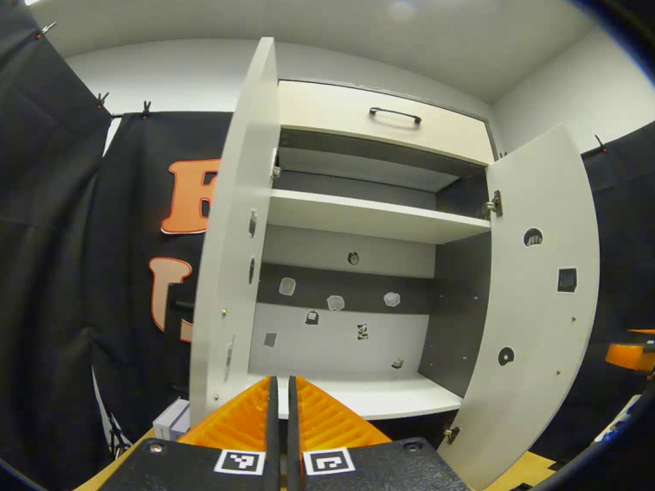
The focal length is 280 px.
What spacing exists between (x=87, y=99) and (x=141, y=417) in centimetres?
148.5

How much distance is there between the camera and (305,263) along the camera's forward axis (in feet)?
2.142

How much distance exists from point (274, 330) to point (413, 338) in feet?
1.195

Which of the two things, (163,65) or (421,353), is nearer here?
(421,353)

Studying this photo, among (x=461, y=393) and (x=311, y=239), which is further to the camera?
(x=311, y=239)

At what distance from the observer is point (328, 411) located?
10.0 cm

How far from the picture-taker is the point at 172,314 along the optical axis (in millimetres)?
734

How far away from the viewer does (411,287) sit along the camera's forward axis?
2.224ft

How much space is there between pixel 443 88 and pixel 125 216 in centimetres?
202.3

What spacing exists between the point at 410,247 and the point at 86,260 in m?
1.028

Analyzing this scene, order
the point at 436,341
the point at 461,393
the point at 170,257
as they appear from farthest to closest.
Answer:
the point at 170,257, the point at 436,341, the point at 461,393

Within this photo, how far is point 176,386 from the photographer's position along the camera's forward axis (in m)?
0.716

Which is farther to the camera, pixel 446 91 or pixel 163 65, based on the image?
pixel 446 91

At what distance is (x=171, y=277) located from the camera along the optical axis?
0.738 metres

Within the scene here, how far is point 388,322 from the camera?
0.669 m

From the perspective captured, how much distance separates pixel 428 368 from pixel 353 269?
34.9cm

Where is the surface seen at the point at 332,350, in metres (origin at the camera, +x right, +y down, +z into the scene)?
(0.020, 0.296, 0.645)

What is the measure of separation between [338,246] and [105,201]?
79.2 cm

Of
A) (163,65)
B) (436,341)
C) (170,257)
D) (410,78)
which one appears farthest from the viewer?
(410,78)

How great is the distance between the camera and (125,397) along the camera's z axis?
0.663 meters

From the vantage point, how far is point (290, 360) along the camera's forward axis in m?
0.629

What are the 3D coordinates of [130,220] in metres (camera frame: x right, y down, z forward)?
(-0.635, -0.092, 0.731)

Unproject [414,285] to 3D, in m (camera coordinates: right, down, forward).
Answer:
(0.224, 0.115, 0.679)
